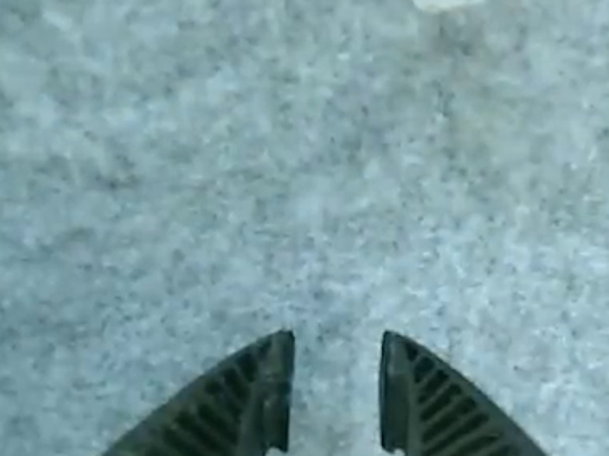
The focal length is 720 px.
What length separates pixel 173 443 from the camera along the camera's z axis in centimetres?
9.7

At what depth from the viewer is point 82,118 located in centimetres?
12.8

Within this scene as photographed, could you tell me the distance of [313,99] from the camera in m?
0.13

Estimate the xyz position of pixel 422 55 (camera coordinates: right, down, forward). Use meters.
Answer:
(0.022, -0.032, 0.134)

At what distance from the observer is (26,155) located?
0.416ft

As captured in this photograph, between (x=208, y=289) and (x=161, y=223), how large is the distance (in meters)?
0.01

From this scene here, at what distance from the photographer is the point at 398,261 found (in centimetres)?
13.2

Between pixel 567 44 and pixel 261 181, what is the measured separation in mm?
65

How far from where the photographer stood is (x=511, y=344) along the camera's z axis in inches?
5.27

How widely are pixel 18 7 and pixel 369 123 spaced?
0.207 ft

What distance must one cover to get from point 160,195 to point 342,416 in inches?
1.99

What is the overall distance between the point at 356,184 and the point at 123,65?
0.150ft

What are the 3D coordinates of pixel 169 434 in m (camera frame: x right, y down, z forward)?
(-0.018, 0.027, 0.099)

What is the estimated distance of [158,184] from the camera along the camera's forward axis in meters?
0.13

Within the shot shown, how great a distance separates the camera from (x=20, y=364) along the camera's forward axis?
0.411ft

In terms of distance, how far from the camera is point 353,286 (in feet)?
0.43

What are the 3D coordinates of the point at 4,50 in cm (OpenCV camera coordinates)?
(-5.0, -3.0, 12.7)

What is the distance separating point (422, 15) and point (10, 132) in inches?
2.97
